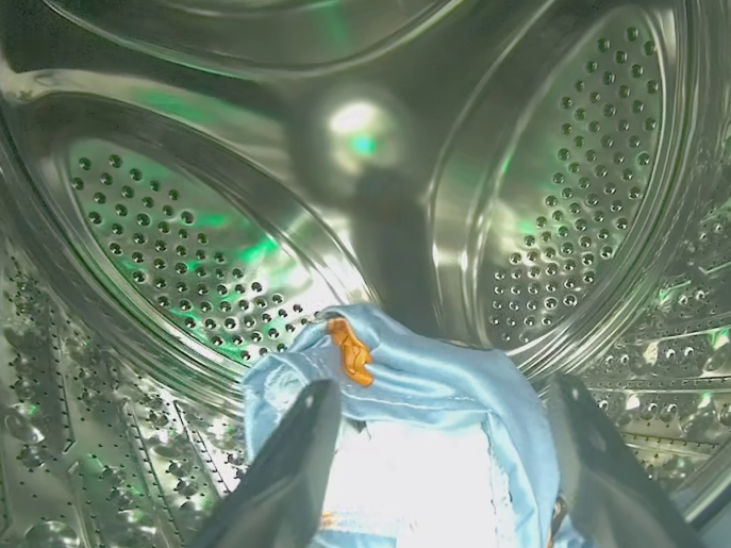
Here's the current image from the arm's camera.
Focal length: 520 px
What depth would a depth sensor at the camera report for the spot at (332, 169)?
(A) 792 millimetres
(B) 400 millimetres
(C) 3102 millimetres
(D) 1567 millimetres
(B)
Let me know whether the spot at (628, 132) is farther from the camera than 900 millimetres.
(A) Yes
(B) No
(B)
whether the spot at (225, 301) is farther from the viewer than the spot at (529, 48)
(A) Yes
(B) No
(A)
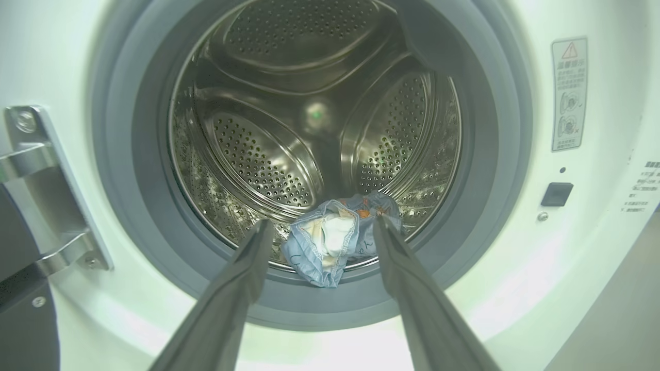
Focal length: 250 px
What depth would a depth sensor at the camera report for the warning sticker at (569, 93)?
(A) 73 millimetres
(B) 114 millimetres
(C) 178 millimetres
(C)
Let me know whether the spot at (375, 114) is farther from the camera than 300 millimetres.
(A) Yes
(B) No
(A)
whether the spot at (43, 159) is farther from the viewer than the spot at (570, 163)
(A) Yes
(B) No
(B)
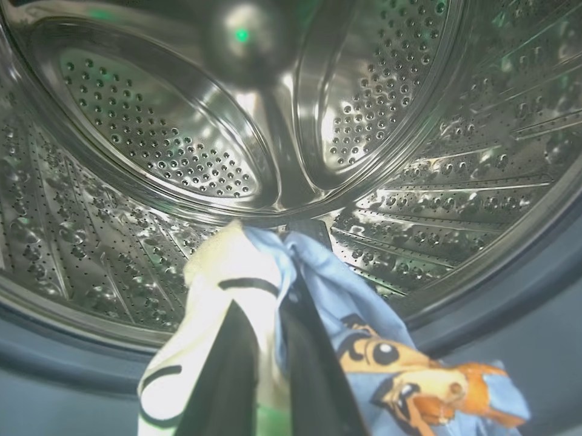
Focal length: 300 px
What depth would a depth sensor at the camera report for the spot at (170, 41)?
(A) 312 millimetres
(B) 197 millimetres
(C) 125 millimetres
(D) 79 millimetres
(A)
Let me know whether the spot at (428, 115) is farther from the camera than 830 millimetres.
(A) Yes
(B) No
(B)
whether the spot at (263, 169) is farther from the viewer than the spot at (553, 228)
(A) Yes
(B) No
(A)
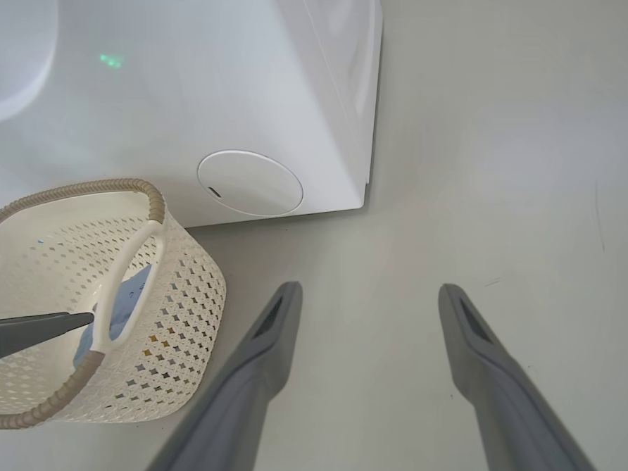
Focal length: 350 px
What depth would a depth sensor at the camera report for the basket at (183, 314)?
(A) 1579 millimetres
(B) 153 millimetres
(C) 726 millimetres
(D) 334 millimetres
(D)
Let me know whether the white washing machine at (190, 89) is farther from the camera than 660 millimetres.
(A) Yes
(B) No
(B)
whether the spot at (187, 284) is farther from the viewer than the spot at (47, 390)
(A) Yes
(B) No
(B)
